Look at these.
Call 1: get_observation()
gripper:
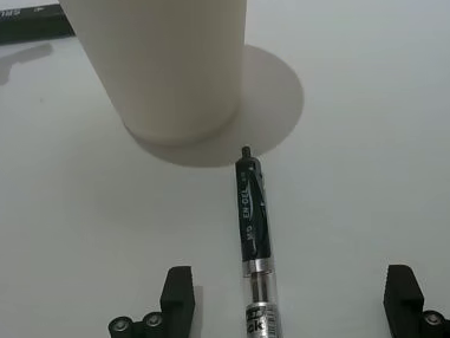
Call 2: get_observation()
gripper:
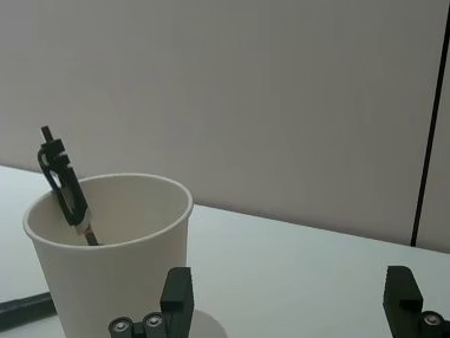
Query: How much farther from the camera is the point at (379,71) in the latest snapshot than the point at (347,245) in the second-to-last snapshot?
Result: 19.6 centimeters
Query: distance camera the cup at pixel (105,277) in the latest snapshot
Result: 22.6 centimeters
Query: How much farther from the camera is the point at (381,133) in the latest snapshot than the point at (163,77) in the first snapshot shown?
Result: 21.7 centimeters
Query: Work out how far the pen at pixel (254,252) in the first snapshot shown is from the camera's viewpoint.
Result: 18.3 centimeters
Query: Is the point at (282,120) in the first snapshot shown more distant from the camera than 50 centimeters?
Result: Nope
